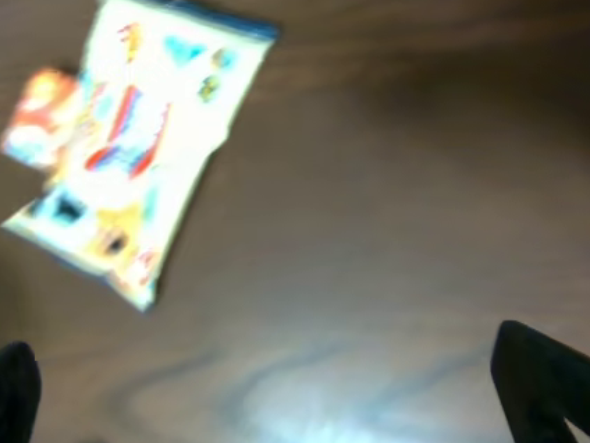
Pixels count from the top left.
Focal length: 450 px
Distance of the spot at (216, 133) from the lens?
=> roughly 33.1cm
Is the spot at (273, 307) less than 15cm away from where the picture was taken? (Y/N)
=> N
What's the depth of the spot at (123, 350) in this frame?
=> roughly 34.3cm
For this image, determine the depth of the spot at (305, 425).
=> roughly 31.0cm
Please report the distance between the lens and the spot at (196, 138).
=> roughly 32.9cm
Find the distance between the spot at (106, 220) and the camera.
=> roughly 32.0cm
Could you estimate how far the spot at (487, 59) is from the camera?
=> roughly 30.3cm
